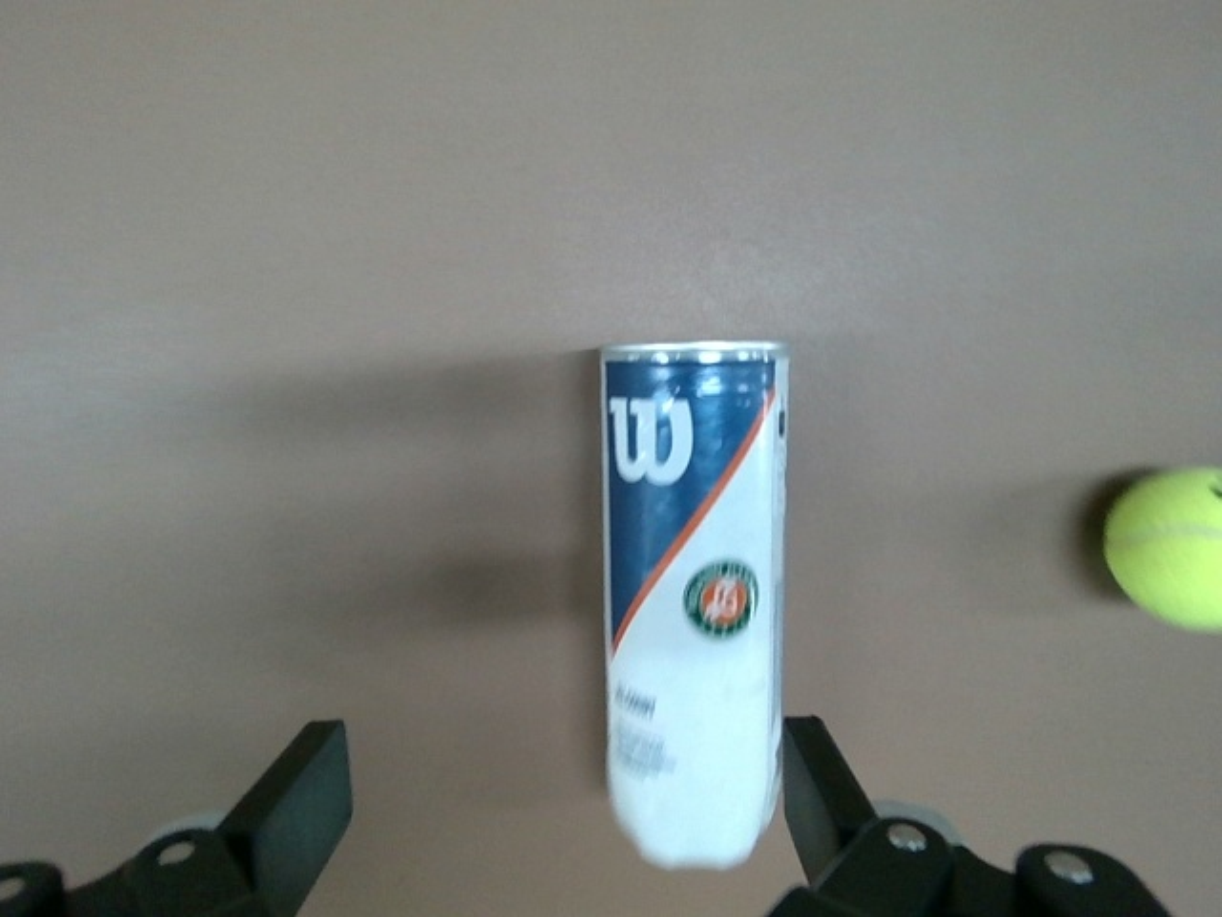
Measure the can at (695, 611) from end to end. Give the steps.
Physical size ≈ 21.0 cm
Opposite edges: (695, 342), (695, 866)
Size in pixels = 866 − 342 = 524 px
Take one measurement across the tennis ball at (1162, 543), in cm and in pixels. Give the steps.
Physical size ≈ 6.1 cm
Opposite edges: (1162, 474), (1162, 618)
Size in pixels = 618 − 474 = 144 px
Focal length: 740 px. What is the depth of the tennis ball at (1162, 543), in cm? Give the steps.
Distance = focal length × physical size ÷ size in pixels = 740 × 6.1 ÷ 144 = 31.3 cm
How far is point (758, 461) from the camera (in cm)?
27.2
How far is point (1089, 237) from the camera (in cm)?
32.4
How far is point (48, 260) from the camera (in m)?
0.32
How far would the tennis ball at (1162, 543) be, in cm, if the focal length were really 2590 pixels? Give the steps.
Distance = focal length × physical size ÷ size in pixels = 2590 × 6.1 ÷ 144 = 109.7 cm
